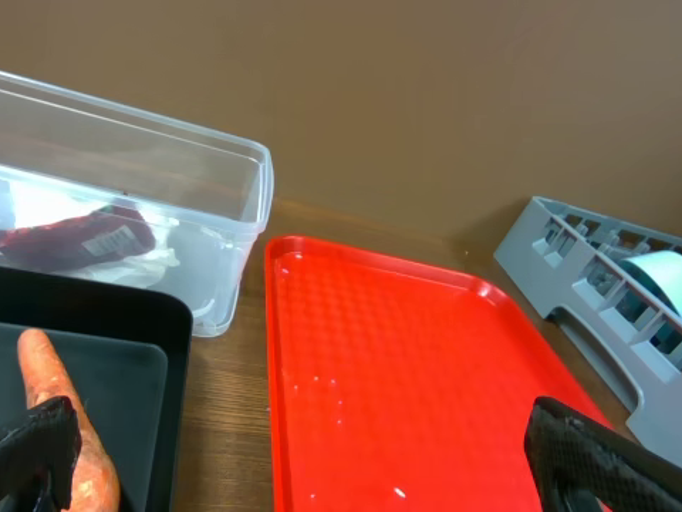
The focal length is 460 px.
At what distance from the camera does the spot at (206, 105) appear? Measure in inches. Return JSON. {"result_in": 21.4}
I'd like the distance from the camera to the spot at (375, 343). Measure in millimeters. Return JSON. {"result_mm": 414}
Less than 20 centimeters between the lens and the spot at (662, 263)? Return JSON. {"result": false}
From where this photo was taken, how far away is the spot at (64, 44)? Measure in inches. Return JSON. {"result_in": 19.0}
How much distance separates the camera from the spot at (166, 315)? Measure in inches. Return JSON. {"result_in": 12.1}
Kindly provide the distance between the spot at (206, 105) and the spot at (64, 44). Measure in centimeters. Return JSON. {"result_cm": 16.4}
